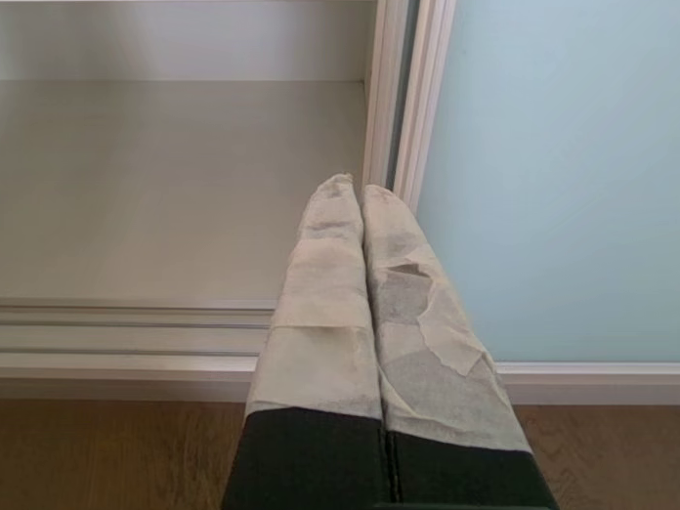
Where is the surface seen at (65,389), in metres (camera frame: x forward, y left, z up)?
(0.852, 0.381, -0.186)

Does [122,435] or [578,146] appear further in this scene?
[122,435]

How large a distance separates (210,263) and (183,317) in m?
0.102

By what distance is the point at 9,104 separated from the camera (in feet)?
3.687

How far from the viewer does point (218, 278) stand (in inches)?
36.08

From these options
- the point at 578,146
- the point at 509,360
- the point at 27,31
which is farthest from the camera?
the point at 27,31

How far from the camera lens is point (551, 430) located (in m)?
0.877

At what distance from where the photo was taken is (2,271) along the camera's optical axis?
0.904m

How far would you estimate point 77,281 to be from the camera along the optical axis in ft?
2.954

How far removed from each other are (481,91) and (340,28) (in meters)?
0.669

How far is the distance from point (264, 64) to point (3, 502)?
0.818m

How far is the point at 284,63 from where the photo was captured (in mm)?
1147

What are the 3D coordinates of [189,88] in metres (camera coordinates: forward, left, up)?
(1.160, 0.286, 0.314)

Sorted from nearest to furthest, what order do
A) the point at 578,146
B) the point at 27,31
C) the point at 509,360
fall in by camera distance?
the point at 578,146 < the point at 509,360 < the point at 27,31

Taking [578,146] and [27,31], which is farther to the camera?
[27,31]

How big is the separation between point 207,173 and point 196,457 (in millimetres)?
463

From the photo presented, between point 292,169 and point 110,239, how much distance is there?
12.54 inches

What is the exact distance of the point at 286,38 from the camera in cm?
110.2

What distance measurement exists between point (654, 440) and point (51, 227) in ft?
3.036

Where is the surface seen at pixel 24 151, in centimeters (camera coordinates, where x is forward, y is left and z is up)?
(105.0, 54.8, 17.9)

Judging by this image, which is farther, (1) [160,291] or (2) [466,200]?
(1) [160,291]

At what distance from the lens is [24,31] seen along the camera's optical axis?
1.076 metres

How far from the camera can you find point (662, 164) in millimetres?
554
